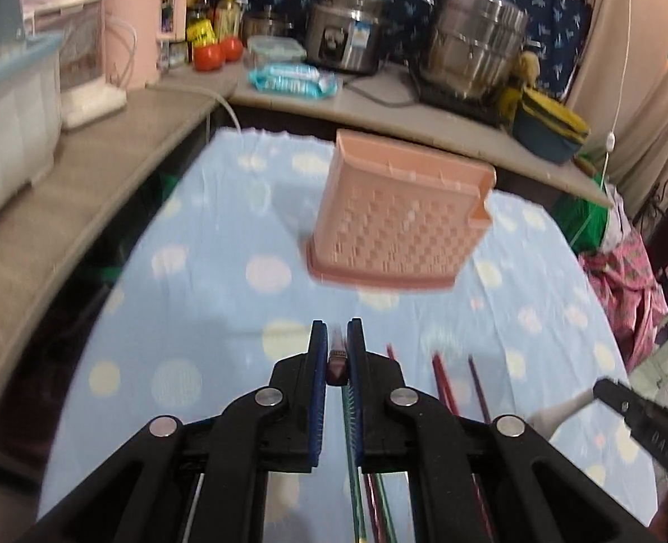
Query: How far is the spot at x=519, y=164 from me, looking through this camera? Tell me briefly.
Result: Maybe 72.0 centimetres.
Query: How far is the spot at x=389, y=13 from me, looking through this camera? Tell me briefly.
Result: Maybe 93.5 centimetres.
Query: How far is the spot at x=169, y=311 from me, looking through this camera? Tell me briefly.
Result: Maybe 30.5 centimetres.
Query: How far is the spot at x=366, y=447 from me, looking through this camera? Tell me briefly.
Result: Maybe 6.7 centimetres.
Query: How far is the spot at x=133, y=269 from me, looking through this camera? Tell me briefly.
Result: Maybe 32.4 centimetres.
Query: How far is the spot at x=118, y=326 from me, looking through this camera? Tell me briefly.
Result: Maybe 28.1 centimetres.
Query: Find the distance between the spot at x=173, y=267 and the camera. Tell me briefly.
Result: About 33.8 centimetres.
